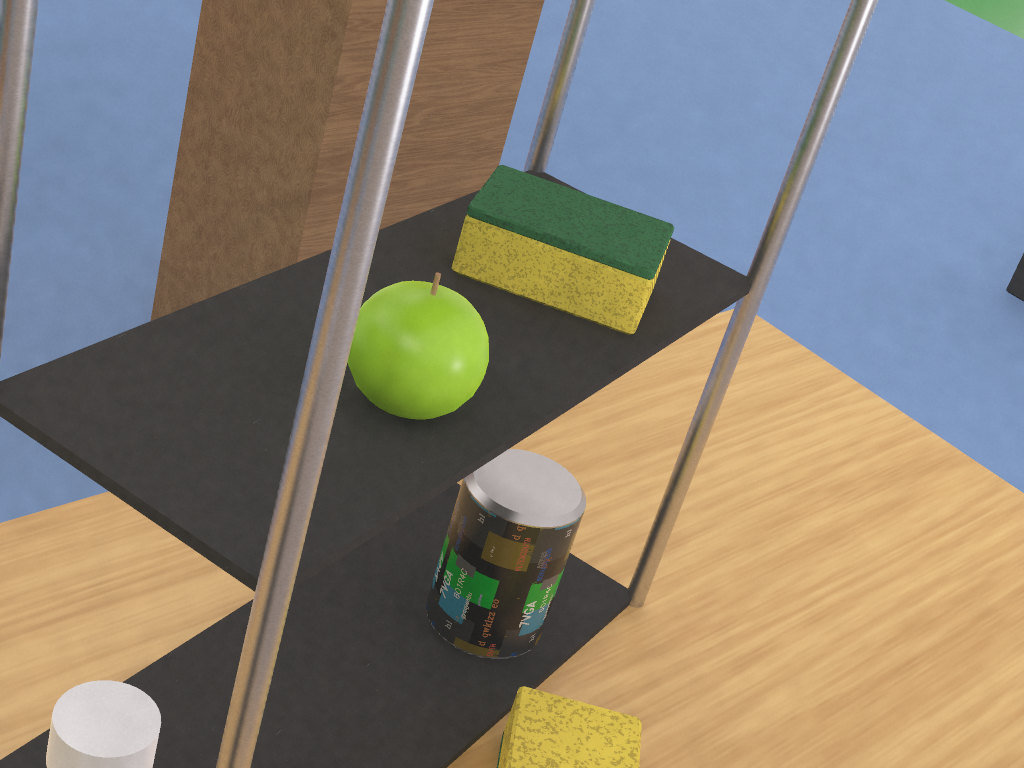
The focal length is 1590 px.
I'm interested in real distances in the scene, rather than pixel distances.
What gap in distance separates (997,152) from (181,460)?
12.114ft

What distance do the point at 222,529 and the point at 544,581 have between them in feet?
1.154

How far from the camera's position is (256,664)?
602 mm

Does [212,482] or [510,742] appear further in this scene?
[510,742]

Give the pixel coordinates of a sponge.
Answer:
(562,248)

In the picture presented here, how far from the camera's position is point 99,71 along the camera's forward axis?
3031 millimetres

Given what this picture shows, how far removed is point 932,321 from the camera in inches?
119.94

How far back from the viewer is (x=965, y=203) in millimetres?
3645

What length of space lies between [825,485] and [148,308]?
137.9cm

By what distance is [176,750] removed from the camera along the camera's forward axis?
2.746 feet

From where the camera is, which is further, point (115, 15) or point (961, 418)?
point (115, 15)

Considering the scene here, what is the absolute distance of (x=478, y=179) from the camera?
2196 mm

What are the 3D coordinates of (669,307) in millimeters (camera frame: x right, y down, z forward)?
(87, -42, 874)

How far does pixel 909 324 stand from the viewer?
9.868 feet

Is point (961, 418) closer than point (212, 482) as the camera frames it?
No

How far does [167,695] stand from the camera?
2.849 feet

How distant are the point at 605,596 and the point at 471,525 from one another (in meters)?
0.160

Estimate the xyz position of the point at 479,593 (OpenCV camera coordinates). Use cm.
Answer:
(-1.9, 12.3, 93.3)
